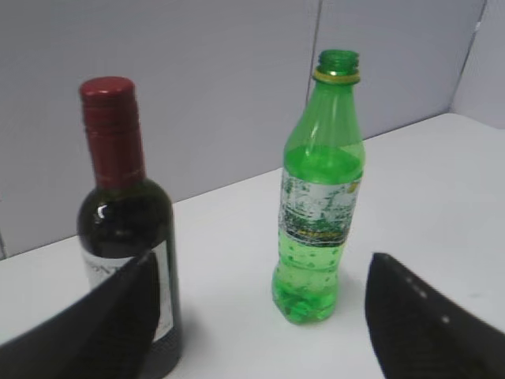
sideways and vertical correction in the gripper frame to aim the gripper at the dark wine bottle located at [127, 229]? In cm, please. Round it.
left 7 centimeters, down 3 centimeters
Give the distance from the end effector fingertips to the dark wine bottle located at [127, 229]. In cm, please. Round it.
around 12 centimeters
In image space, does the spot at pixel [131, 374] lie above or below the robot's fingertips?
below
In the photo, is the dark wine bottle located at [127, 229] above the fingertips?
yes
